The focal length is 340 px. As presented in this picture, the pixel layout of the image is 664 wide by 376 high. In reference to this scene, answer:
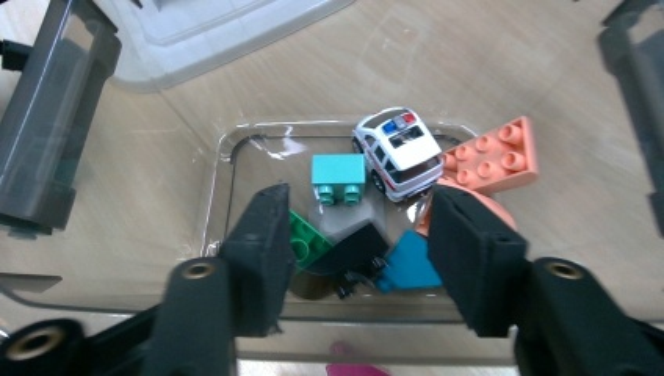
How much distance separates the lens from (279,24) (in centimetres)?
28.4

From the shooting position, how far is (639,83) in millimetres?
128

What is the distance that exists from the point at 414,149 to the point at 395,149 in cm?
1.1

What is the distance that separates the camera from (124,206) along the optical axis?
0.790 feet

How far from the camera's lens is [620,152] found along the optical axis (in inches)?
9.48

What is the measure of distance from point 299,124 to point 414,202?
10.1cm

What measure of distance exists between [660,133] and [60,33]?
0.744 ft

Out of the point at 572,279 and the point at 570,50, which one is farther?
the point at 570,50

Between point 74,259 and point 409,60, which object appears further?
point 409,60

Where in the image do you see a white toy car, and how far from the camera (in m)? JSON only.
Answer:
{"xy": [396, 154], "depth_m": 0.198}

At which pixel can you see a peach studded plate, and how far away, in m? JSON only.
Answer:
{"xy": [492, 157], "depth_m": 0.193}

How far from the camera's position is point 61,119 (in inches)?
5.14

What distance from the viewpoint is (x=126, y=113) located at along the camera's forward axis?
0.881ft

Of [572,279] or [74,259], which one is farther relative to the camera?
[74,259]

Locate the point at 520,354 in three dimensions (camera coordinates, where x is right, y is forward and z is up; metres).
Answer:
(0.039, 0.069, -0.034)

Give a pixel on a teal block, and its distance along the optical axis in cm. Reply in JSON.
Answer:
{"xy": [339, 180], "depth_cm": 20.1}

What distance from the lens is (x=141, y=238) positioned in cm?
23.2

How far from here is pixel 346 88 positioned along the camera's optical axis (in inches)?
10.51

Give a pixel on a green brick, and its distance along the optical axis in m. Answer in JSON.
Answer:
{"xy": [301, 243], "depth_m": 0.193}

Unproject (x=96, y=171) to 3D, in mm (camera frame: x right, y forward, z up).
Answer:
(-175, 251, 13)

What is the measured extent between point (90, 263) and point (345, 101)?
21.2 centimetres
